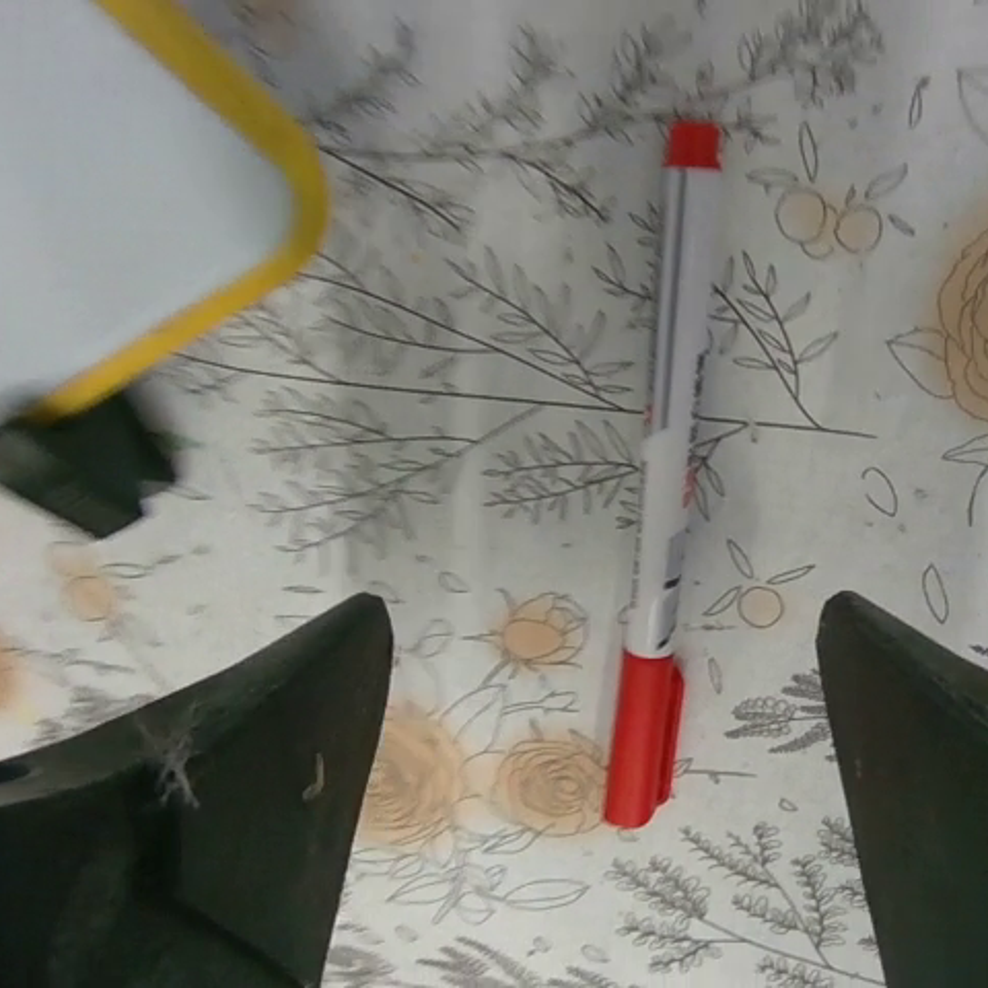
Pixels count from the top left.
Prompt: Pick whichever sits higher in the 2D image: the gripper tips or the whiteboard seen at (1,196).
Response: the whiteboard seen at (1,196)

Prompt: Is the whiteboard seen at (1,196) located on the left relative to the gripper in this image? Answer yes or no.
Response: yes

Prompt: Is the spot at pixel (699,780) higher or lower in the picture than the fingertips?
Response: lower

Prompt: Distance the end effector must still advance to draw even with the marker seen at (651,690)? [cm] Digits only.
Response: 0.8

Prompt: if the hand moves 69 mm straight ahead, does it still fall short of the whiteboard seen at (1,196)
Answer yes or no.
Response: no

